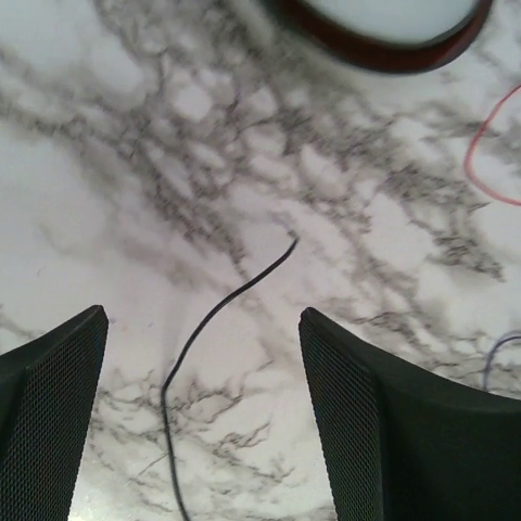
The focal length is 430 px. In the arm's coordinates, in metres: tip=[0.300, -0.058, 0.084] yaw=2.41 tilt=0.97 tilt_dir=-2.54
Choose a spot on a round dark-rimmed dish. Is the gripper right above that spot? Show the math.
Round dark-rimmed dish: at (366, 53)
Spot straight below the gripper: (148, 303)
Offset right in the image: about 0.121 m
Offset up in the image: about 0.142 m
Image right, in the arm's axes = (cos(yaw), sin(yaw)) = (cos(2.41), sin(2.41)) = (-0.744, 0.668)
Image up, in the arm's axes = (-sin(yaw), cos(yaw)) = (-0.668, -0.744)
Move = offset right * image right + offset up * image up = 0.121 * (-0.744, 0.668) + 0.142 * (-0.668, -0.744) = (-0.185, -0.025) m
Target = tip + move = (0.300, -0.058) + (-0.185, -0.025) = (0.115, -0.083) m
Distance to move = sqrt((-0.185)^2 + (-0.025)^2) = 0.187 m
Lined up (within 0.02 m)? 0.187 >= 0.02, so no
